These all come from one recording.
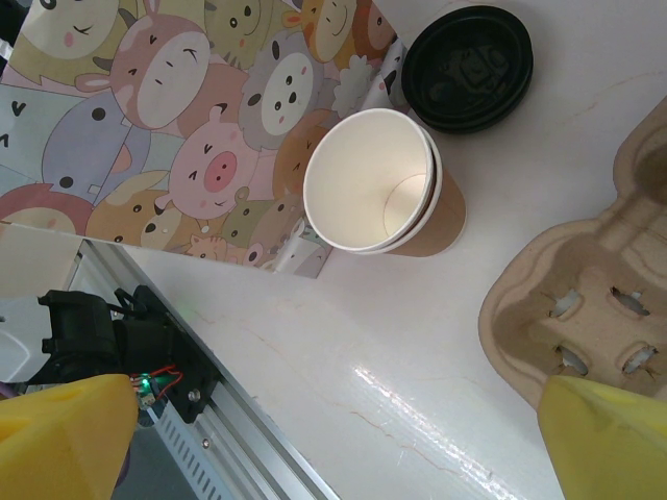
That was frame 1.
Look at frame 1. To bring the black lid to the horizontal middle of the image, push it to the left.
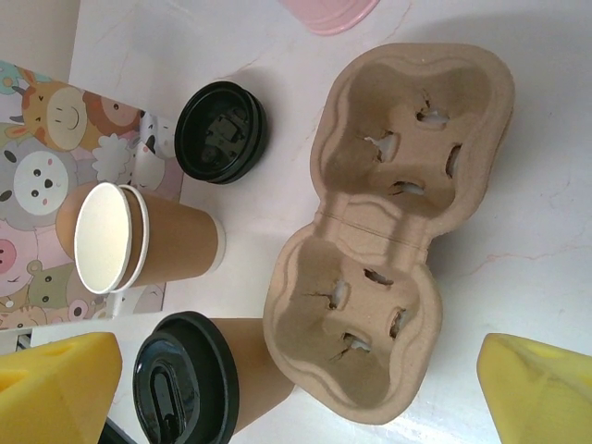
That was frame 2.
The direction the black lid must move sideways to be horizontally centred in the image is right.
